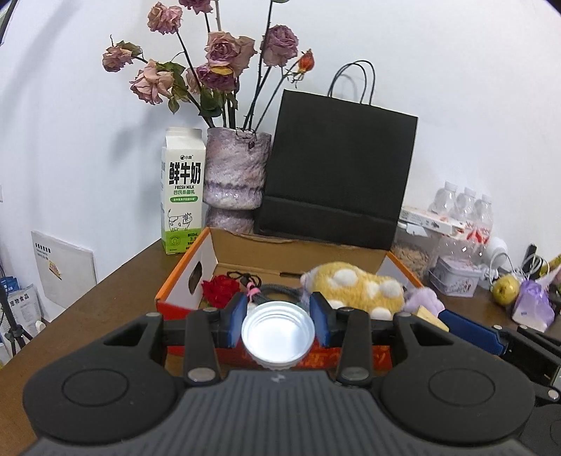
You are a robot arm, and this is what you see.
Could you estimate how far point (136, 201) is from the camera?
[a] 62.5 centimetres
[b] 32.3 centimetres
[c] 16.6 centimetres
a
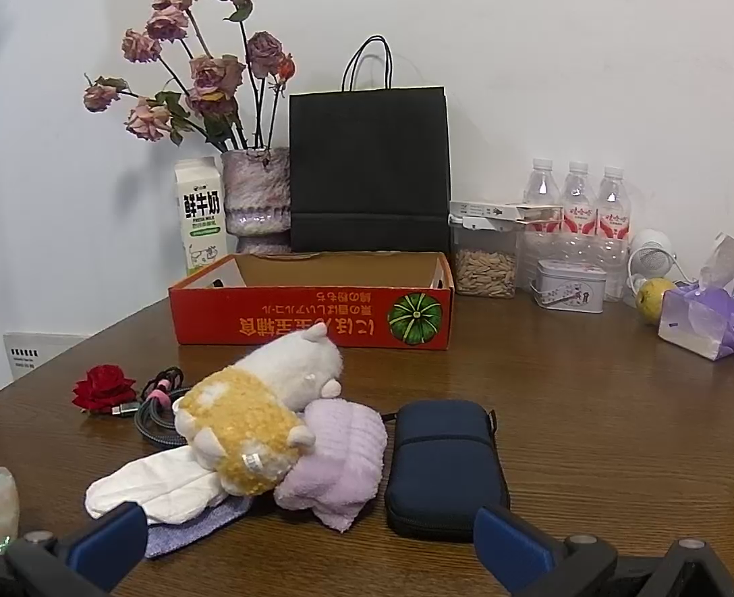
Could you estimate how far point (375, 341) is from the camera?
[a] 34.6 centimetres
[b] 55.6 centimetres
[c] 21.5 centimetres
b
